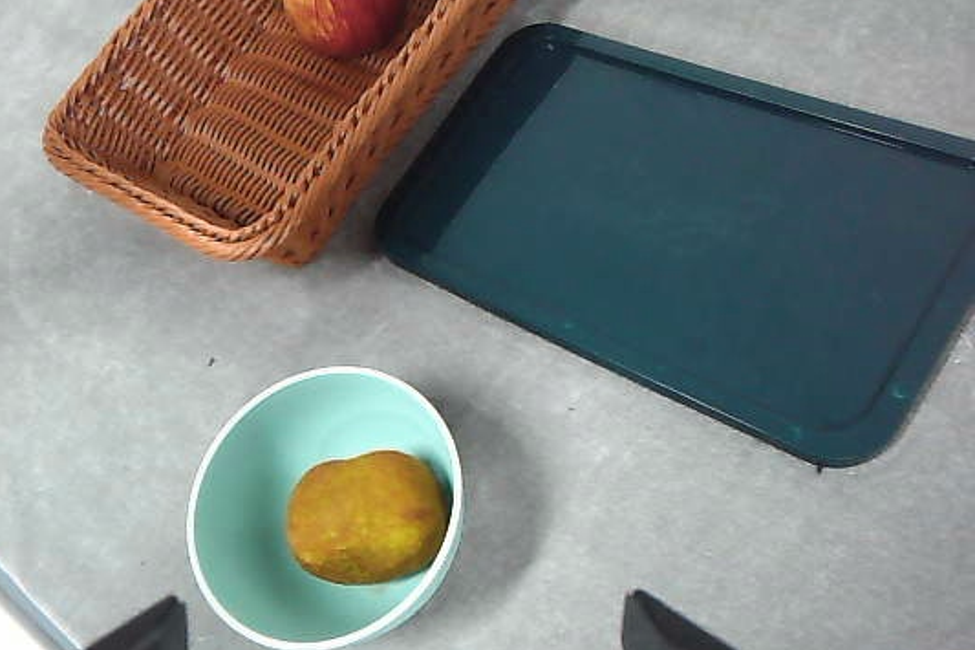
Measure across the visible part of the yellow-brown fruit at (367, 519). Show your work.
Physical span ≈ 5.5 cm
Opposite edges: (355, 456), (381, 584)
Apparent span = √((381 - 355)² + (584 - 456)²) = 131 px
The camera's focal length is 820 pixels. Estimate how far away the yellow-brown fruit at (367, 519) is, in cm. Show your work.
Distance from the camera = focal length × physical span / apparent span = 820 × 5.5 / 131 = 34.4 cm
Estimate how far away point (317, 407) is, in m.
0.37
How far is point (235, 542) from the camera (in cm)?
35.6
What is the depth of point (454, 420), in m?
0.39
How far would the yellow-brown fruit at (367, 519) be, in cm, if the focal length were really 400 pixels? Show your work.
Distance from the camera = focal length × physical span / apparent span = 400 × 5.5 / 131 = 16.8 cm
